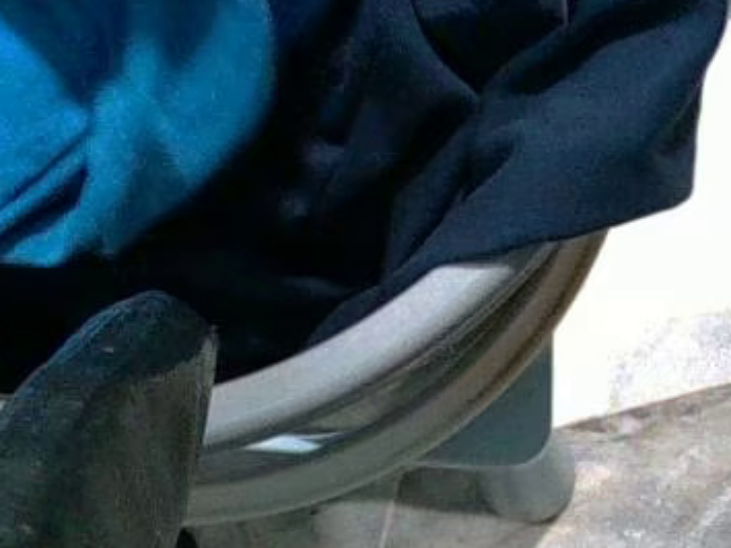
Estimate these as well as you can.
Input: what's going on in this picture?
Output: a dark gripper finger is close to some bright blue and dark navy fabric, with part of the fabric hanging over a curved grey rim.
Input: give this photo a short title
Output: fabric over a rounded edge
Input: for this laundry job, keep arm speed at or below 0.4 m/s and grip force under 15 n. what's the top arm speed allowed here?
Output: 0.4 m/s
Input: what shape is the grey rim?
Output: it's curved, like part of a big ring.
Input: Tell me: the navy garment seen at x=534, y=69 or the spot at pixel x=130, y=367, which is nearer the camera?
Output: The spot at pixel x=130, y=367.
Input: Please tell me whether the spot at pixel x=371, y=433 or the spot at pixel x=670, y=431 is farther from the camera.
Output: The spot at pixel x=670, y=431.
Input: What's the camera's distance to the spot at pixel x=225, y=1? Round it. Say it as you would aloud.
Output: Twenty centimetres.
